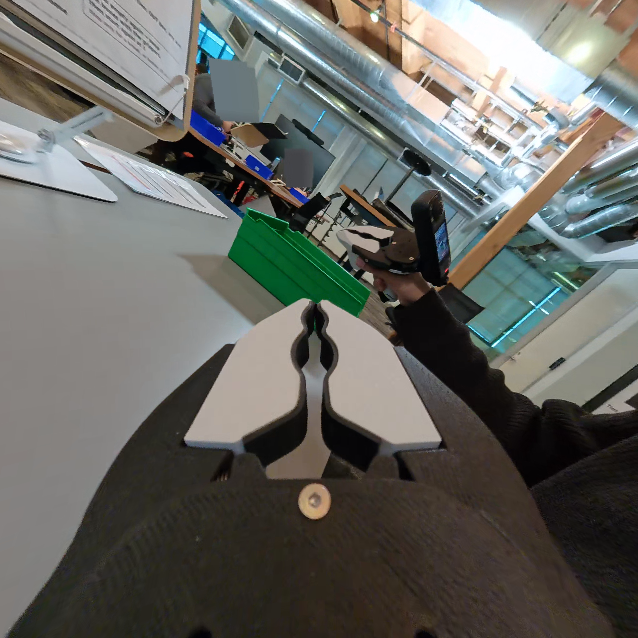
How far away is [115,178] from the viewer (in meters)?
0.488

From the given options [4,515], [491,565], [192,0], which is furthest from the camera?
[192,0]

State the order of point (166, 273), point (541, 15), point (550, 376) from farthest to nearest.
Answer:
point (550, 376)
point (541, 15)
point (166, 273)

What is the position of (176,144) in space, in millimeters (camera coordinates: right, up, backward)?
(-1201, 1467, -2253)

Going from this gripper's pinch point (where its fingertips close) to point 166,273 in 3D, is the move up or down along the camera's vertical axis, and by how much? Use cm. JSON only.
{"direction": "up", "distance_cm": 5.0}

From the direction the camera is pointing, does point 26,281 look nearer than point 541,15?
Yes

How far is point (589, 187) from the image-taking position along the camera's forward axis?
2.578 metres

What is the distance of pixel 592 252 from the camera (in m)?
3.357

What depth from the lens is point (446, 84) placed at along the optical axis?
4119 millimetres

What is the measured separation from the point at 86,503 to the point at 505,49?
3297 millimetres

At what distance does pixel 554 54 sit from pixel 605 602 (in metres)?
3.033

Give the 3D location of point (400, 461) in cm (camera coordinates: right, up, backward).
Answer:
(1.9, -3.2, -6.1)

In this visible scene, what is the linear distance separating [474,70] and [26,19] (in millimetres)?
5100

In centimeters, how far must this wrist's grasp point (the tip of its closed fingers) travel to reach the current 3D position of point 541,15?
311.2

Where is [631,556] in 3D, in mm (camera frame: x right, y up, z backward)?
(225, -171, -193)

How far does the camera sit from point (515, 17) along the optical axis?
189.3 centimetres

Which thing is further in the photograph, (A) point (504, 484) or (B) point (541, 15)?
(B) point (541, 15)

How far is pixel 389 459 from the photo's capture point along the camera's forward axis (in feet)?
0.197

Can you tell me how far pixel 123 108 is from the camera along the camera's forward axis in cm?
32.4

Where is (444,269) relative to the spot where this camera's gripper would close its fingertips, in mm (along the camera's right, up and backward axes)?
(175, 59, -226)

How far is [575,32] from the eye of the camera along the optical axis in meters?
1.829

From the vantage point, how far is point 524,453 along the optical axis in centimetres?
37.4

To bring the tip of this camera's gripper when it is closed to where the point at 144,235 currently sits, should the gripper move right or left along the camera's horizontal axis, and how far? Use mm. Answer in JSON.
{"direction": "left", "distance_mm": 256}

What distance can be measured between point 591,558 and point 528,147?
162.84 inches

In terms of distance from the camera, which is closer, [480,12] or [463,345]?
[463,345]

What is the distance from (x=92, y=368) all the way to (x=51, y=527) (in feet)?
0.332

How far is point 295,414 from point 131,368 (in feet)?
0.674
